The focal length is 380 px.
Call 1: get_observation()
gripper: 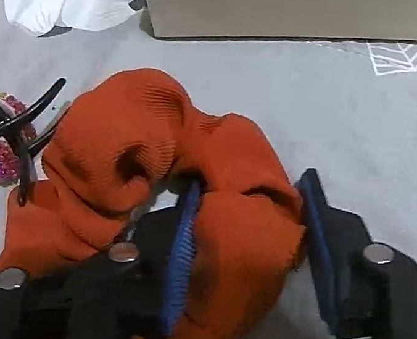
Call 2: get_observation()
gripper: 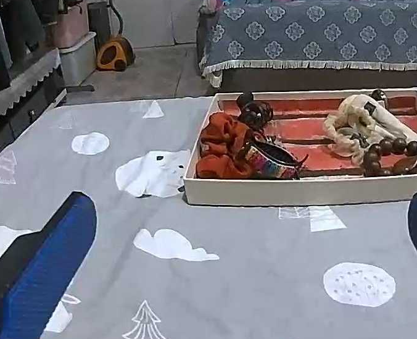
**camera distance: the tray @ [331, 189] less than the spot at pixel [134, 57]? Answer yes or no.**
Yes.

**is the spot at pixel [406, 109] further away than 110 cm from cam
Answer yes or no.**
No.

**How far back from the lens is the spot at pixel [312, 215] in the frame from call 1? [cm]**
Approx. 9.7 cm.

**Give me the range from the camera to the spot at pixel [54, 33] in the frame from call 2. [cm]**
Approx. 261.7 cm.

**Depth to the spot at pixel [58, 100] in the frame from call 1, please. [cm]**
Approx. 15.1 cm.

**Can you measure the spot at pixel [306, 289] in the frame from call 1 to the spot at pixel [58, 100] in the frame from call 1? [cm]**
Approx. 12.0 cm.

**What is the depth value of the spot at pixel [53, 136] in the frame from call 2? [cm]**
Approx. 57.2 cm.

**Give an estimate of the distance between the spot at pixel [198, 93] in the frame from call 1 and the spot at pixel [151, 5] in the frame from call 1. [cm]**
Approx. 4.3 cm.

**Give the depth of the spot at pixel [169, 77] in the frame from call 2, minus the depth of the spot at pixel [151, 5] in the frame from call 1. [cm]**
281.1 cm.

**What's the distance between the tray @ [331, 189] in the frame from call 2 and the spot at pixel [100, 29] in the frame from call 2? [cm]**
Approx. 324.0 cm.

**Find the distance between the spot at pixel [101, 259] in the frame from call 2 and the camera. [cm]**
Approx. 35.9 cm.

